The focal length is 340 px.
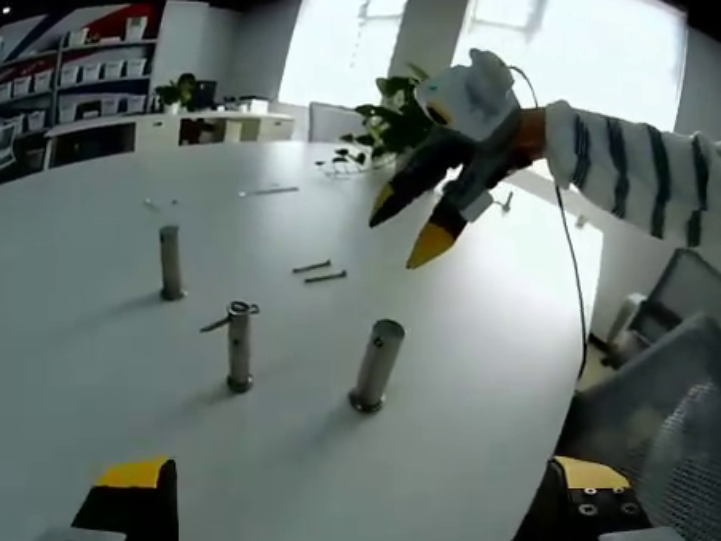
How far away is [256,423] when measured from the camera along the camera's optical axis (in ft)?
0.609

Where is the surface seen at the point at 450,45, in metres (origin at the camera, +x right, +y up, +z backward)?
(0.740, 1.905, -2.305)

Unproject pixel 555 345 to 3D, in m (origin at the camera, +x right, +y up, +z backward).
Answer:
(0.234, -0.082, -0.349)

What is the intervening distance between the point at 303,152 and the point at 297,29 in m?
3.737

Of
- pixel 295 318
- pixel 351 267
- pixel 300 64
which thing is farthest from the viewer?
pixel 300 64

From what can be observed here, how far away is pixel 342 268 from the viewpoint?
0.389m

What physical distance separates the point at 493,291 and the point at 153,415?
0.416 m

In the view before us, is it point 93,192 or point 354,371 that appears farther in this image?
point 93,192

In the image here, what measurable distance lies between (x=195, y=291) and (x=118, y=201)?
33.1 centimetres

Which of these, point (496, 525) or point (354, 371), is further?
point (354, 371)

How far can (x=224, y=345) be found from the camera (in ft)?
0.785

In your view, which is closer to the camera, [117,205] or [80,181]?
[117,205]

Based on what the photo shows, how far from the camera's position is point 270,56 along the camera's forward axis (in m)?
3.925

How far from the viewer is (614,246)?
6.203ft

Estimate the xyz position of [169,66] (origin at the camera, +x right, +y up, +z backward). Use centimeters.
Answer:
(-275.4, 316.3, -378.2)

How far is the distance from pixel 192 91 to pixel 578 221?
3.331 m

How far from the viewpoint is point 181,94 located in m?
2.561

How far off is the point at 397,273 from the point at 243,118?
3.357m

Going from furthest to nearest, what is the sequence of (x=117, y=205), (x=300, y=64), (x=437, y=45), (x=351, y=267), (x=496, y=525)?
(x=300, y=64) > (x=437, y=45) > (x=117, y=205) > (x=351, y=267) > (x=496, y=525)

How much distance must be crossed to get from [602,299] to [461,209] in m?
2.386

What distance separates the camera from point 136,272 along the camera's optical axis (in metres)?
0.297

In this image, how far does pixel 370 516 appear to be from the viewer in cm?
14.7

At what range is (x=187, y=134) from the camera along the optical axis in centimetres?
318.9
